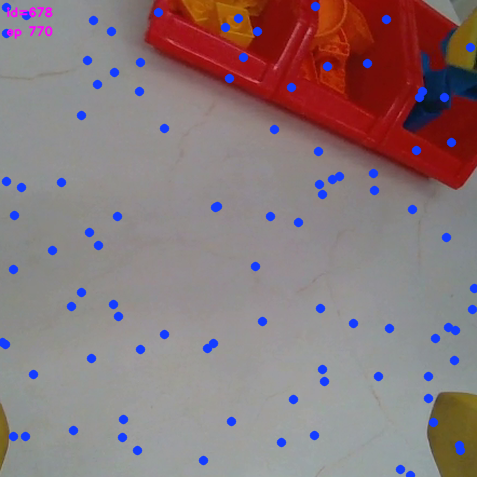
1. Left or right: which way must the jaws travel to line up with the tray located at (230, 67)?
right
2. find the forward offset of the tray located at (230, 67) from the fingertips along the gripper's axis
12.9 inches
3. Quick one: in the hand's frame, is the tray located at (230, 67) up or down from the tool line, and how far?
2.5 inches up
